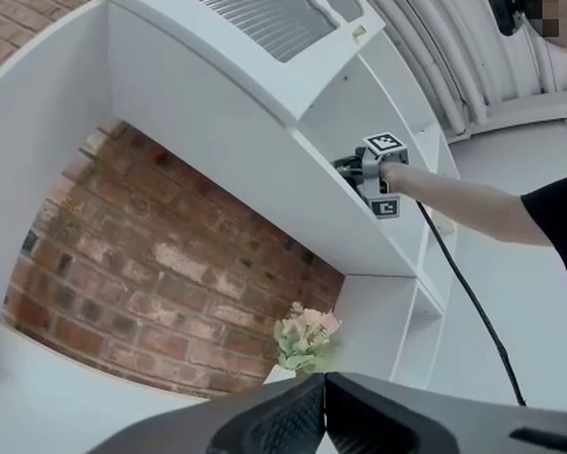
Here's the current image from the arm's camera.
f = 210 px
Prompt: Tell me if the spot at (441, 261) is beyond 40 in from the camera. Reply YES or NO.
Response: NO.

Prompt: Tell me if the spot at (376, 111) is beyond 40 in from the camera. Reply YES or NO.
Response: NO.

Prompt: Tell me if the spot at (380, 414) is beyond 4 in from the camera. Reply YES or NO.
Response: NO.

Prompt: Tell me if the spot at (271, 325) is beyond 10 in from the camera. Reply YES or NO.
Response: YES.

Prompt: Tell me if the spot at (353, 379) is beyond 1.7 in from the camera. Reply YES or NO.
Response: YES.

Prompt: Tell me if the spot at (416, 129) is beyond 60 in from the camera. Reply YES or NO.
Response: NO.

